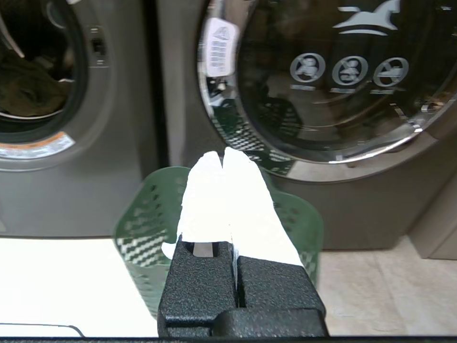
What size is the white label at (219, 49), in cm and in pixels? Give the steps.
Actual size: about 9.4 cm
Edges: (216, 77), (223, 20)
Apparent size = sqrt((223 - 216)^2 + (77 - 20)^2) = 57 px
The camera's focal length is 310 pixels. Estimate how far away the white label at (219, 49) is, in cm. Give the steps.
Depth = focal length * actual size / apparent size = 310 * 9.4 / 57 = 51.1 cm
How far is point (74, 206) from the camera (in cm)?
85.6
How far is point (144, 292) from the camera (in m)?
0.651
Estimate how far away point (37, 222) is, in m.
0.901
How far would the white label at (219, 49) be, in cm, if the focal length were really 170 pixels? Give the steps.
Depth = focal length * actual size / apparent size = 170 * 9.4 / 57 = 28.0 cm
